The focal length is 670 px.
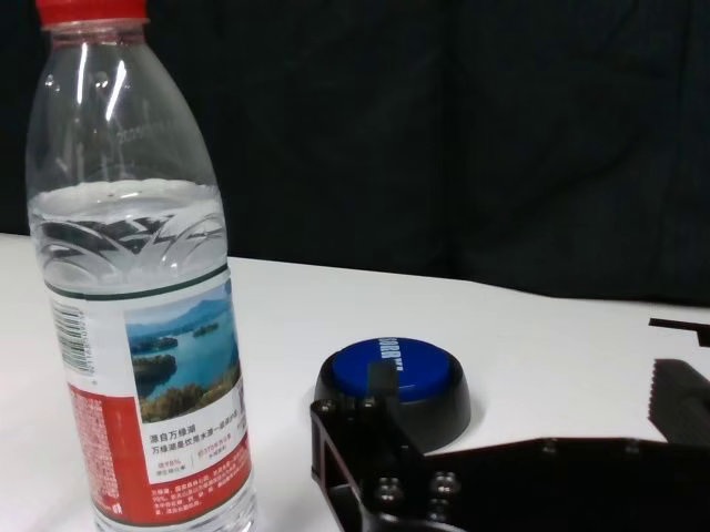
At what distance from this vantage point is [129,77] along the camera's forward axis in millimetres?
207

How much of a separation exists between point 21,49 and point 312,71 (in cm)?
29.8

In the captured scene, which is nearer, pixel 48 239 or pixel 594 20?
pixel 48 239

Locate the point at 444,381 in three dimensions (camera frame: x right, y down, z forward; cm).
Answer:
(4.2, 5.6, 35.2)

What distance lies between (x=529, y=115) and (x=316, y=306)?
22.3 cm

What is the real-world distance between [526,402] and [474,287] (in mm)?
198

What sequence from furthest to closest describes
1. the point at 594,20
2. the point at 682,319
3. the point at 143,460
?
the point at 682,319, the point at 594,20, the point at 143,460

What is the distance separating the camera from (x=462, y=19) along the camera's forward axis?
518 millimetres

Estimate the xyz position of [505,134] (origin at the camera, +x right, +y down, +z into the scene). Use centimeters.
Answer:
(11.0, -11.1, 52.9)

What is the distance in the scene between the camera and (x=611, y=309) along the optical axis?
1.718 feet

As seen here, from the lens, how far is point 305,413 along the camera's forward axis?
38.4 centimetres

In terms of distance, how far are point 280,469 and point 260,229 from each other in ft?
1.15

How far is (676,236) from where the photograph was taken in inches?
19.60

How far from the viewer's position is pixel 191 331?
22.4cm

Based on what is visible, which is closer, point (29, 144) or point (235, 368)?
point (29, 144)

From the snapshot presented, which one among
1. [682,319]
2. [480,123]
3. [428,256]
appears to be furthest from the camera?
[428,256]

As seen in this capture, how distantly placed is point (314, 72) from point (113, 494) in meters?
0.41

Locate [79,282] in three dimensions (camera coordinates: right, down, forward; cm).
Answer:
(-8.9, 0.2, 21.1)

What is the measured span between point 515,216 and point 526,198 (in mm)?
18

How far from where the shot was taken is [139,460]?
233 mm

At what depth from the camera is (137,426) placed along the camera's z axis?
22.8 cm

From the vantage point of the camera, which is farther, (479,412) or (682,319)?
(682,319)

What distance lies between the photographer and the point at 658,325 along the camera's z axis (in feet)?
1.62
